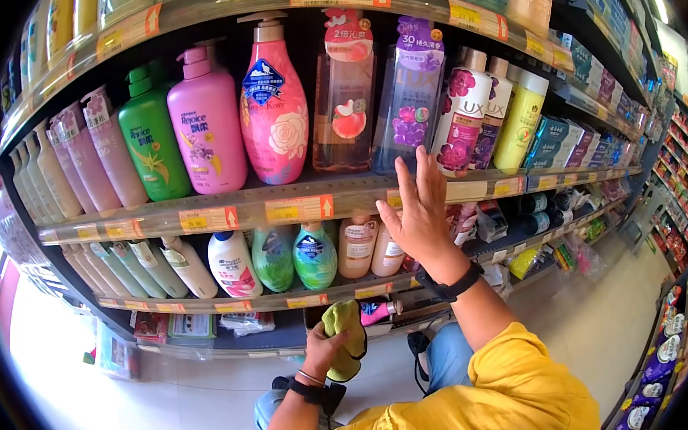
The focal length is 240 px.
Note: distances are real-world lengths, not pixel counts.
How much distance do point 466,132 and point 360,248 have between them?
291 mm

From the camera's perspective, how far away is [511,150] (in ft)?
1.235

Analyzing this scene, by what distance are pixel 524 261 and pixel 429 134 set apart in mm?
852

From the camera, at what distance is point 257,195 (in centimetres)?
33.0

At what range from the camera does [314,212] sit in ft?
1.120

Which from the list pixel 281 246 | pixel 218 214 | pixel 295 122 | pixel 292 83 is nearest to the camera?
pixel 292 83

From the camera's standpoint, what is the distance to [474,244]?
2.138 ft

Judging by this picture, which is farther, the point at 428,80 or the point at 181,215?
the point at 181,215

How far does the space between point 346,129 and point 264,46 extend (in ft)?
0.502

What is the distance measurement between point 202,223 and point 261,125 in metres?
0.163

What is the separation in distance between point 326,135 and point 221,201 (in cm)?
18.0

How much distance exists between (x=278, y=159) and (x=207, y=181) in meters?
0.105

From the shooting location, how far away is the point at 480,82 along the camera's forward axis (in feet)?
0.864

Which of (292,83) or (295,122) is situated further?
(295,122)

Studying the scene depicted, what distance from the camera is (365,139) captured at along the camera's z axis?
35.2 centimetres

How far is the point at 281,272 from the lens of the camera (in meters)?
0.486

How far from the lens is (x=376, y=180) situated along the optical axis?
0.360 m

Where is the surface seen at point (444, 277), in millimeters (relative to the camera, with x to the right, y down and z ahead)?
(136, 86, 305)

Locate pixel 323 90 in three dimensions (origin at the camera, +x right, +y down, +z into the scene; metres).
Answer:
(-0.027, -0.158, 0.282)

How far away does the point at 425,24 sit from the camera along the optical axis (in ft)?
0.680

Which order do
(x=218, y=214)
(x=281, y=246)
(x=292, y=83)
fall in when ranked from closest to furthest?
(x=292, y=83), (x=218, y=214), (x=281, y=246)

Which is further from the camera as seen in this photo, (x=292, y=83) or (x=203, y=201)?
(x=203, y=201)

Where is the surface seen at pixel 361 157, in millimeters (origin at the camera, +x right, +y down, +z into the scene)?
(27, -89, 374)
